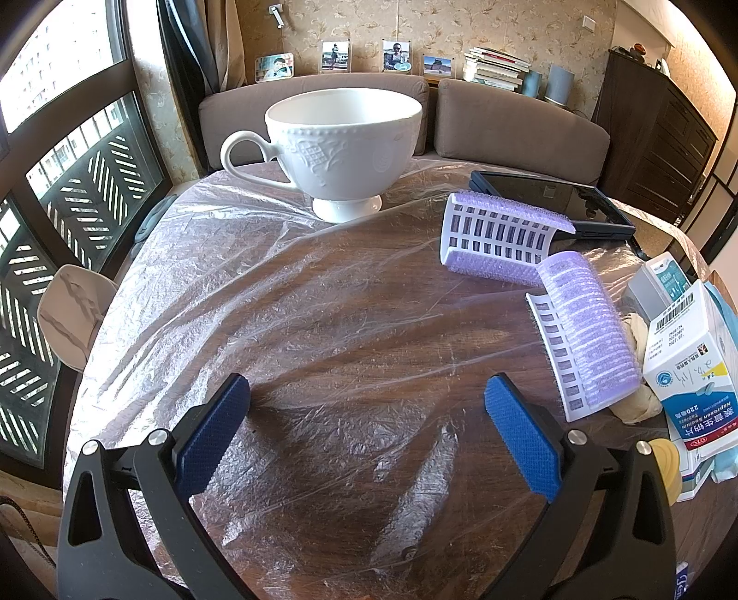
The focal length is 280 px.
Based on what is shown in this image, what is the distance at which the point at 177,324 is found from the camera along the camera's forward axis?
0.13 m

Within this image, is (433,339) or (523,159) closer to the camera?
(433,339)

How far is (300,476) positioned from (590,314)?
0.13 meters

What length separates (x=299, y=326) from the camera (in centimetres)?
13.0

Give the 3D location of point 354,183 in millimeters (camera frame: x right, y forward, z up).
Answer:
(-6, 135, 60)

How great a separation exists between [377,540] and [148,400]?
0.397 ft

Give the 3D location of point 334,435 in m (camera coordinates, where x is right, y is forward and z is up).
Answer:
(-0.012, 0.102, -0.052)

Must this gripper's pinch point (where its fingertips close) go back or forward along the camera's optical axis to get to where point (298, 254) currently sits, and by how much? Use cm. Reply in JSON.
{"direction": "forward", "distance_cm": 2.6}

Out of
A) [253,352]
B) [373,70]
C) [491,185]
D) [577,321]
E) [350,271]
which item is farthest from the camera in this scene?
[373,70]

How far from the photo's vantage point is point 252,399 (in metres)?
0.11

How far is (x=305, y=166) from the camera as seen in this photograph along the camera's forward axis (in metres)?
0.12

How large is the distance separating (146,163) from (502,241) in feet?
4.58

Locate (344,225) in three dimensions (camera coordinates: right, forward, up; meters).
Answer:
(-0.013, 0.171, 0.047)

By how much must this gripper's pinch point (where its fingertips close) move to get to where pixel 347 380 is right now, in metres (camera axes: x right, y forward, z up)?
(-0.007, -0.015, 0.002)

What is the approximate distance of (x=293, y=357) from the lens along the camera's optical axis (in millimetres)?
121

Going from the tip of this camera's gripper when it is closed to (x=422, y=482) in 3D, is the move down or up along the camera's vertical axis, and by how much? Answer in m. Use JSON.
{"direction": "down", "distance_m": 0.034}

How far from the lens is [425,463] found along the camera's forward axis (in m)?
0.10

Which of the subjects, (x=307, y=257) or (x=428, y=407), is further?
(x=307, y=257)

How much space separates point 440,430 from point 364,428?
30 mm

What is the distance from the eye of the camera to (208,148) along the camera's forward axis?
0.97m

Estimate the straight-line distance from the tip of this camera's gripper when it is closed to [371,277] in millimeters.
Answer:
50

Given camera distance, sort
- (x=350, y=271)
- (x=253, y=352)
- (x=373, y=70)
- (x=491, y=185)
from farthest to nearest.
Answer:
(x=373, y=70) > (x=491, y=185) > (x=350, y=271) > (x=253, y=352)

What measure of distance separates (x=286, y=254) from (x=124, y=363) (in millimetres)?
117

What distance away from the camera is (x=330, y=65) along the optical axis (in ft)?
3.00

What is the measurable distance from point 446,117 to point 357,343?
1.17 metres

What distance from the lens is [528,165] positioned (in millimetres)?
1045
